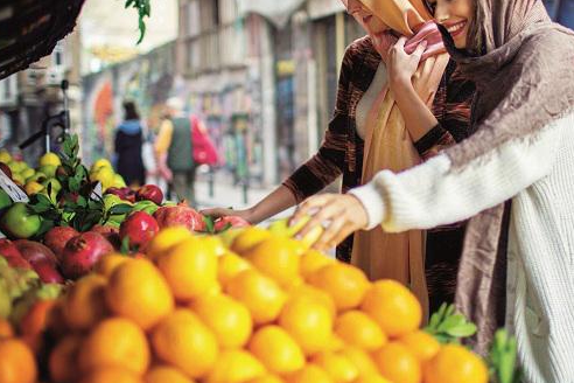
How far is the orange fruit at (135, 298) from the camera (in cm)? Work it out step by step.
Opposite edges: (116, 267), (159, 321)
Actual span ≈ 11.2 cm
Span in pixels = √((159 - 116)² + (321 - 267)²) = 69 px
Focal length ≈ 620 px
Depth = focal length · actual span / span in pixels = 620 · 11.2 / 69 = 100.6 cm
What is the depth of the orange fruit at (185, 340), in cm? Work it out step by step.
Opposite edges: (160, 321), (210, 370)
Actual span ≈ 10.9 cm
Span in pixels = √((210 - 160)² + (370 - 321)²) = 70 px
Depth = focal length · actual span / span in pixels = 620 · 10.9 / 70 = 96.5 cm
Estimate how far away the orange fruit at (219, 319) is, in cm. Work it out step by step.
Opposite edges: (204, 296), (244, 345)
Actual span ≈ 10.7 cm
Span in pixels = √((244 - 204)² + (345 - 296)²) = 63 px
Depth = focal length · actual span / span in pixels = 620 · 10.7 / 63 = 105.3 cm
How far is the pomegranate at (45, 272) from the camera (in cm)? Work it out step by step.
Opposite edges: (31, 263), (63, 282)
Actual span ≈ 9.1 cm
Span in pixels = √((63 - 31)² + (282 - 263)²) = 37 px
Depth = focal length · actual span / span in pixels = 620 · 9.1 / 37 = 152.5 cm
